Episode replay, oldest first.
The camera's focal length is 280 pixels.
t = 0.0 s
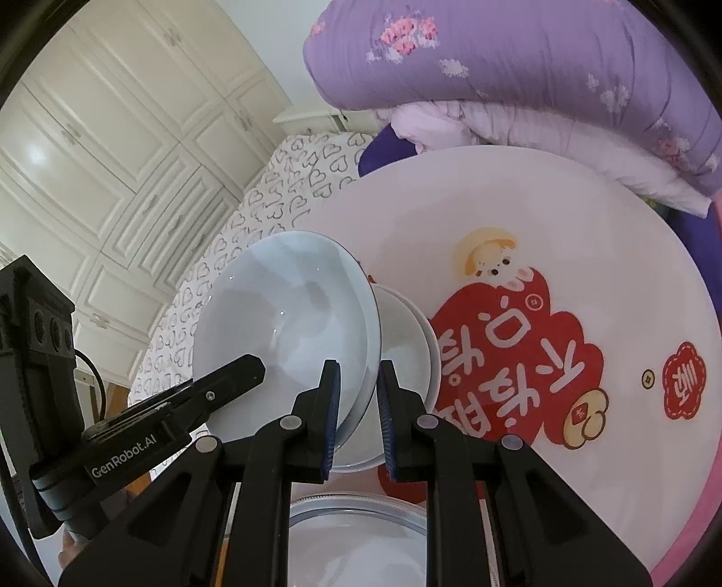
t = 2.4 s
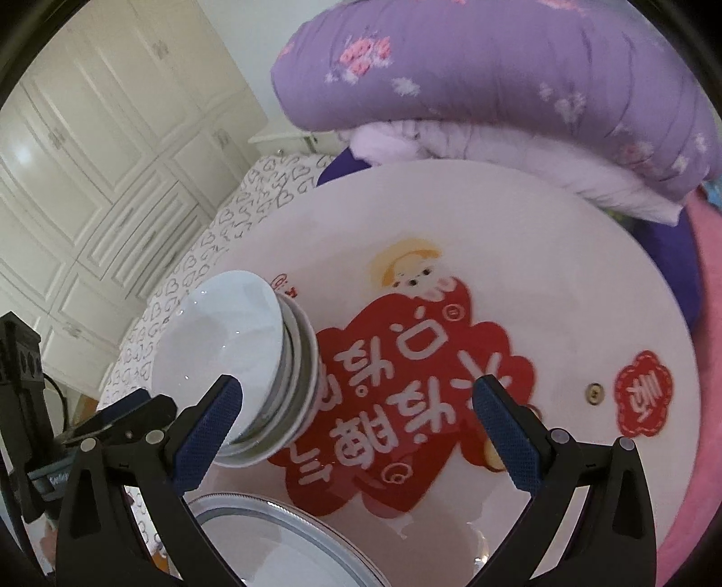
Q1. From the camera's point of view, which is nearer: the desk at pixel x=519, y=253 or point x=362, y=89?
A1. The desk at pixel x=519, y=253.

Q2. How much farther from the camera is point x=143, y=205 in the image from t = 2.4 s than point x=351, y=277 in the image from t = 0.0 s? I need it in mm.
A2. 1056 mm.

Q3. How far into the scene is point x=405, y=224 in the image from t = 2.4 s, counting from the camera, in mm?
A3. Around 266 mm.

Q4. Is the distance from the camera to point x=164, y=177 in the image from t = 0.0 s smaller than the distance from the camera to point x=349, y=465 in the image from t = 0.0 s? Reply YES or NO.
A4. NO.

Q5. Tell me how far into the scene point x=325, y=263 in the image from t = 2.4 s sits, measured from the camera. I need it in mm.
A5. Around 276 mm.

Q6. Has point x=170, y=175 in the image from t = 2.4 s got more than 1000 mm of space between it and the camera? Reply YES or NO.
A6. YES.

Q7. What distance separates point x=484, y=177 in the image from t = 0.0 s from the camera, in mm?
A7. Around 263 mm.

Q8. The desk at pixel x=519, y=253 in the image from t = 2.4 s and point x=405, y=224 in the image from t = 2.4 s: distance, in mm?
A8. Around 114 mm.

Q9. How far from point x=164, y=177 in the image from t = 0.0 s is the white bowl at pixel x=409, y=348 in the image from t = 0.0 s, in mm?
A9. Around 1649 mm.

